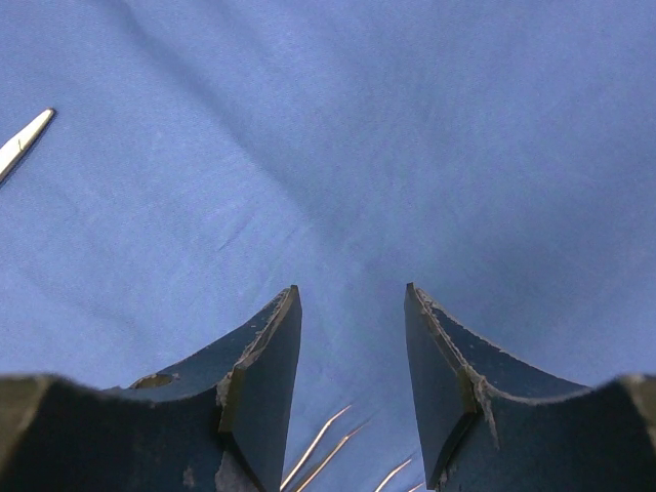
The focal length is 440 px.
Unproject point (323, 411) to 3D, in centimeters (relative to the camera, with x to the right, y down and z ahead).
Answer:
(-0.2, 7.7, 20.6)

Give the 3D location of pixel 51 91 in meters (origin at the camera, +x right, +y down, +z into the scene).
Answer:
(-0.117, -0.066, 0.195)

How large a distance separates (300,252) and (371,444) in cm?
9.6

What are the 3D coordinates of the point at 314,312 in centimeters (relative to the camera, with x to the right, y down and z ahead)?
(-0.6, 3.0, 20.1)

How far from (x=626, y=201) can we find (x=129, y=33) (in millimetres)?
230

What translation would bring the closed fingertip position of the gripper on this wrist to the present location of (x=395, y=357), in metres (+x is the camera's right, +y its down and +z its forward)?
(0.023, 0.034, 0.053)

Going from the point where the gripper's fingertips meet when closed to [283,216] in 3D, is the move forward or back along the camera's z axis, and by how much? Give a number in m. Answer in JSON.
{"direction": "forward", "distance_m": 0.048}

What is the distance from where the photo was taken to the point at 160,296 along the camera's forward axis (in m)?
0.203

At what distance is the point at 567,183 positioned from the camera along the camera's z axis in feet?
0.629

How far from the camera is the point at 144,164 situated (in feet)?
0.646

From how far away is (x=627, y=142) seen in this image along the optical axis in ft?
0.620

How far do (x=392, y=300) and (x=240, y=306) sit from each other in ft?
0.224

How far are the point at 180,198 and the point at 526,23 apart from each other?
16.8 cm

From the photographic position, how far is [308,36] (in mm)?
189

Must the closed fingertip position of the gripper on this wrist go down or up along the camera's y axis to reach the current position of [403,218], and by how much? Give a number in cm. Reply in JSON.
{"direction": "up", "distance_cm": 2.9}

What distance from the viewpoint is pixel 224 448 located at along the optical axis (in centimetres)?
6.3

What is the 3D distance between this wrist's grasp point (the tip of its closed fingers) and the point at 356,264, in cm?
5.0

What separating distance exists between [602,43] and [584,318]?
123 mm

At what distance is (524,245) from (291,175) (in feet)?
0.357

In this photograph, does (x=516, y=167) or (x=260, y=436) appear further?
(x=516, y=167)

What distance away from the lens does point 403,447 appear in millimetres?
206

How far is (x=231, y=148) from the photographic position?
0.640 feet

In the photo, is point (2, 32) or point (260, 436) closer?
point (260, 436)

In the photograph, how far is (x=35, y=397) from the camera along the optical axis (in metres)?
0.034

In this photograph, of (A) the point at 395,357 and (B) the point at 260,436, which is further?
(A) the point at 395,357
